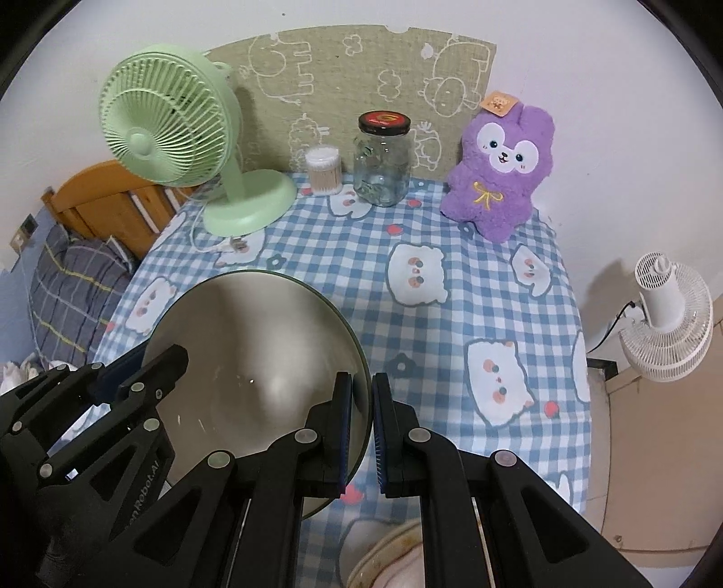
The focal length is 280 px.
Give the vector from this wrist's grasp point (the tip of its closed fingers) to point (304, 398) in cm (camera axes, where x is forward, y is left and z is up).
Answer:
(2.4, 3.2, -1.4)

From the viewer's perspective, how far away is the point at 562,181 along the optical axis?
365 mm

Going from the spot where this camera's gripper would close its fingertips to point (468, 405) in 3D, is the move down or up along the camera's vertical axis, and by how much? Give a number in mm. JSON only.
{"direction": "down", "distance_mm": 62}

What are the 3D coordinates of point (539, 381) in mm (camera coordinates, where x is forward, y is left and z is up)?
(271, -213, -84)

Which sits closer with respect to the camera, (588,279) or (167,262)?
(167,262)

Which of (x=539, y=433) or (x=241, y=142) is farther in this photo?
(x=241, y=142)

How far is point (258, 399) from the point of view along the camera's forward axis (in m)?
0.156

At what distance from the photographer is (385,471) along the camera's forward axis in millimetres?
68

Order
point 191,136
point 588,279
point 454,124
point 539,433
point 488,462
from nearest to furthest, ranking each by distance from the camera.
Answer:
point 488,462, point 191,136, point 539,433, point 454,124, point 588,279

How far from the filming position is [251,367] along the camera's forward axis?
0.513 ft

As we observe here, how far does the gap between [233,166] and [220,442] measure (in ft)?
1.289

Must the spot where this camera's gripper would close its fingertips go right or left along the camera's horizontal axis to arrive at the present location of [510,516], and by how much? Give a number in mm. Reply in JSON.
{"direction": "right", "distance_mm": 34}

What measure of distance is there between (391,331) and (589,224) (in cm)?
50.2

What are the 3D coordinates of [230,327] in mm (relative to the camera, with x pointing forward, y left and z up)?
(150, 75, -9)

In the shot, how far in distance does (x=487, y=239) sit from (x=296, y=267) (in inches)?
11.11

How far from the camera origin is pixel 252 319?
0.150 metres

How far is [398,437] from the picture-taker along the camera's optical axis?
78 millimetres

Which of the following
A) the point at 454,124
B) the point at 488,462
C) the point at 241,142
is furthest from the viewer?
the point at 241,142

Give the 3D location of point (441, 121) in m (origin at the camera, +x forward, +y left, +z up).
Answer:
(0.349, -0.129, 0.297)

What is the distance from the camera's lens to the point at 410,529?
0.173 meters

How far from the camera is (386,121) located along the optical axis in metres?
0.307

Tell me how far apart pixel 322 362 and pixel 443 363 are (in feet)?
0.599

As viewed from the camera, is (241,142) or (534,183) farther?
(241,142)

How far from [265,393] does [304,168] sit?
454mm

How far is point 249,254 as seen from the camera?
0.373 meters

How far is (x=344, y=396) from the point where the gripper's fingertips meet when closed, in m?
0.032

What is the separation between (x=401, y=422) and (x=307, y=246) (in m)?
0.330
